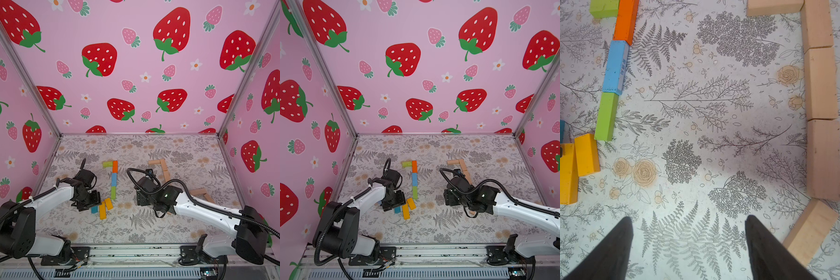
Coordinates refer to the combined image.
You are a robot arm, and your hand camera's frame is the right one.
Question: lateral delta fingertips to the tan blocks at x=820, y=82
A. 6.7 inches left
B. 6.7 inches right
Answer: B

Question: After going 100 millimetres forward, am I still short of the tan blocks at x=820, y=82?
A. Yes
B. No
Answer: A

